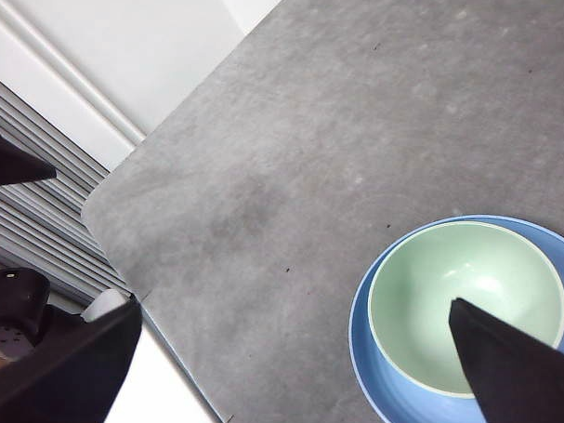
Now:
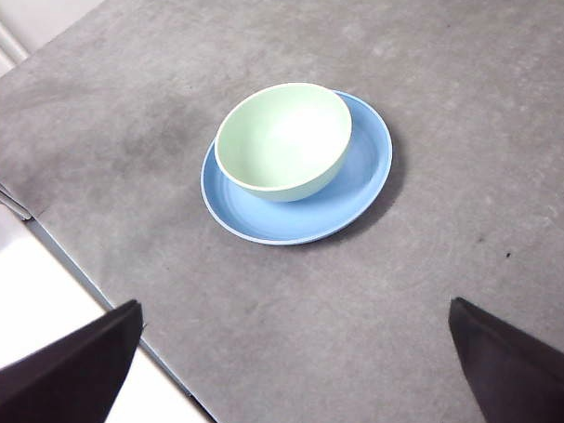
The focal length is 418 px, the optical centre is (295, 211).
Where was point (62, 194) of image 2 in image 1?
[162, 279]
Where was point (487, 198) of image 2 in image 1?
out of view
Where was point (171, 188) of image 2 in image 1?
[252, 270]
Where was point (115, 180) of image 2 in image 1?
[205, 263]
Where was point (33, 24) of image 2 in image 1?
[145, 107]
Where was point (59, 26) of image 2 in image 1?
[165, 106]
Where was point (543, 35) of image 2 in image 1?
out of view
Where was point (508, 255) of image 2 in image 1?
out of view
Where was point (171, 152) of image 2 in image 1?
[252, 233]
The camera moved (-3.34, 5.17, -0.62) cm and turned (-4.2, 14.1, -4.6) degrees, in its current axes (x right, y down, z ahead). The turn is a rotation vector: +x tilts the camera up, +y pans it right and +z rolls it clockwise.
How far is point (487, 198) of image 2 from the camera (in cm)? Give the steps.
In image 1: out of view, so can't triangulate
Depth by eye ≈ 38.4 cm
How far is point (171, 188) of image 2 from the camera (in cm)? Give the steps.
In image 1: (252, 270)
Lens distortion: small
With the camera's turn undone = (252, 270) rotated by (4.2, -14.1, 4.6) degrees = (140, 233)
Parallax in y = 233 - 188 = 45 px
Pixels from centre = 233 - 211 = 22 px
Depth = (focal length * move down - pixels from centre * move ahead) / parallax = (418 * 5.17 - 22 * (-0.62)) / 45 = (2161.06 - (-13.64)) / 45 = 2174.7 / 45 = 48.3 cm
